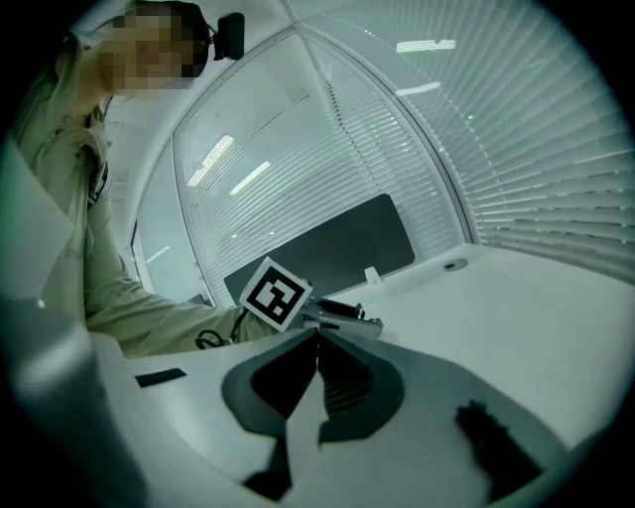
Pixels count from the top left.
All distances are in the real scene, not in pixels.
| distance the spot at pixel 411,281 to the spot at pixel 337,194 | 0.370 metres |
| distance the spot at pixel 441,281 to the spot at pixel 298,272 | 0.445 metres |
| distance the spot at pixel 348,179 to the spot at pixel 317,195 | 0.131 metres |
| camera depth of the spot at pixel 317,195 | 0.536 metres |
